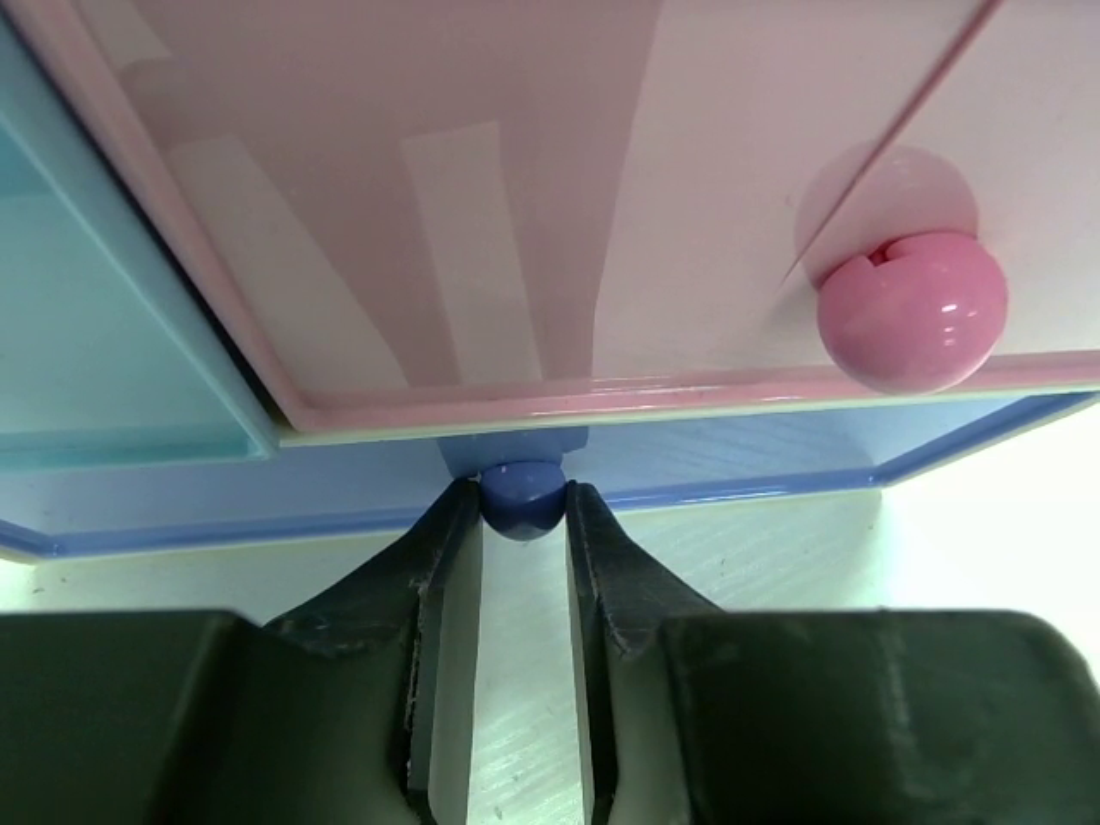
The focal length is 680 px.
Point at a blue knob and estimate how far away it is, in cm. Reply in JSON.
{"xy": [521, 490], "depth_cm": 13.3}
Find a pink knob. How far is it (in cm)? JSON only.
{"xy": [915, 313], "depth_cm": 8.2}
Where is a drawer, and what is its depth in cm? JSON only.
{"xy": [116, 373], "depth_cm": 9.1}
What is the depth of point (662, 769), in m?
0.03
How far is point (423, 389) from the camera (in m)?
0.10
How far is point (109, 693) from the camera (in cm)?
3.2
